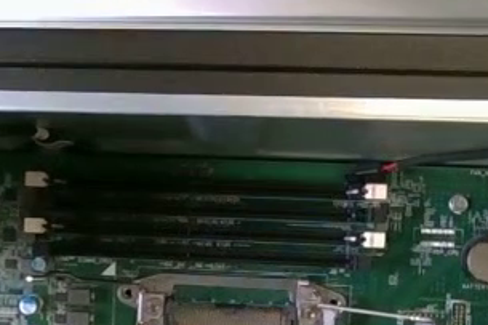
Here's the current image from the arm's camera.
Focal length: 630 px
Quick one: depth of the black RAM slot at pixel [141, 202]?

29.3 cm.

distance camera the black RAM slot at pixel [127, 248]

29.5 cm.

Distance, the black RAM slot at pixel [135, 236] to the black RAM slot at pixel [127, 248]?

0.7 cm.

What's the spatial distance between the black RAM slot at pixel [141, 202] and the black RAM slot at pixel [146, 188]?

0.7 cm.

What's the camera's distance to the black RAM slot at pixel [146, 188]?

29.3 cm.

